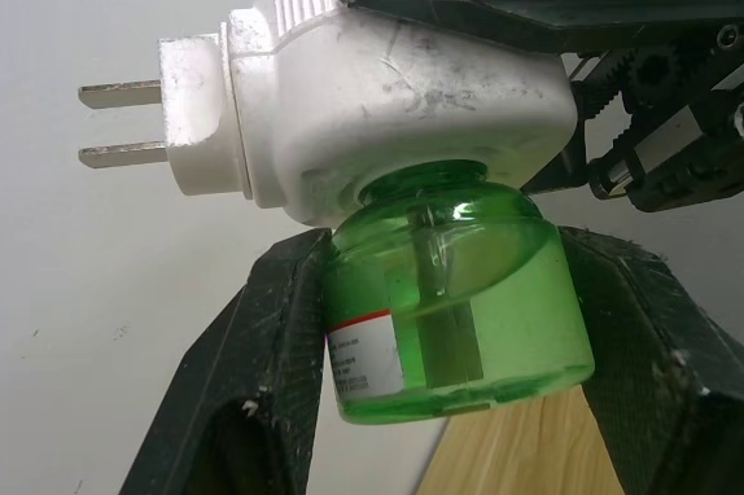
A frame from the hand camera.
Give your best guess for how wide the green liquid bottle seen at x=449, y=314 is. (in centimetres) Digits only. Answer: 3.9
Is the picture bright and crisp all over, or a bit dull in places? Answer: It's a bit dull and soft, with dim, greyish lighting in places.
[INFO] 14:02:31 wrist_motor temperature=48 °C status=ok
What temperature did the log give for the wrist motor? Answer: 48 °C
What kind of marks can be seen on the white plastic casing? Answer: It has dark grey scuffs and smudges on its surface.
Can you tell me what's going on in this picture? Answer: Black gripper fingers are holding a translucent green bottle attached to a white plug-in device with two metal prongs, in front of a pale surface with some wood-grained material below.
